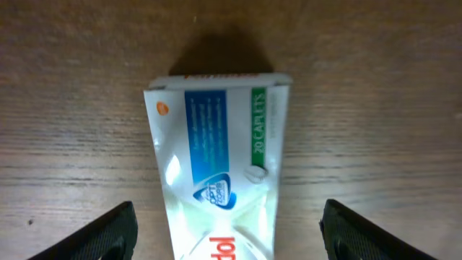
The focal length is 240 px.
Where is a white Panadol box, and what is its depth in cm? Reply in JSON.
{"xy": [217, 113], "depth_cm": 8.2}
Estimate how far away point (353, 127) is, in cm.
11.8
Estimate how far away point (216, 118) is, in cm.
8.3
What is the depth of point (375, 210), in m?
0.140
